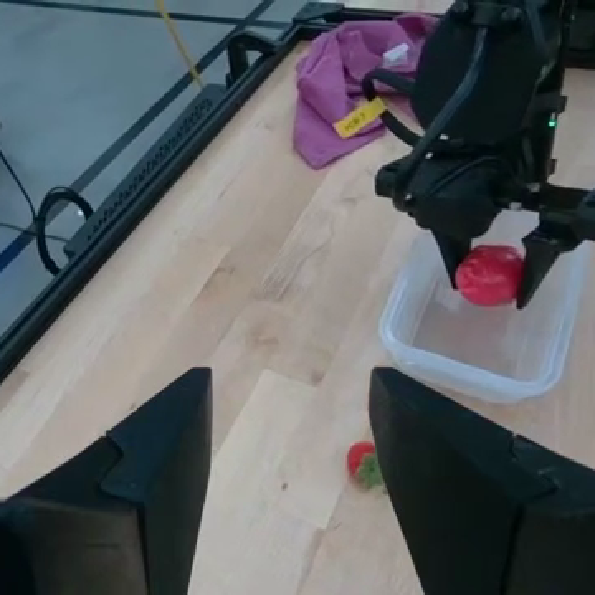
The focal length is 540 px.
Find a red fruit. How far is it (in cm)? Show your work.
Position in the image: (491, 266)
Edges: (489, 245), (489, 304)
Apparent span = 304 - 245 = 59 px
Physical span ~ 4.3 cm
Distance = focal length * physical span / apparent span = 540 * 4.3 / 59 = 39.4 cm
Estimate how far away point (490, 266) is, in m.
0.38
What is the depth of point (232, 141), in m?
0.64
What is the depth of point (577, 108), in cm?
59.0
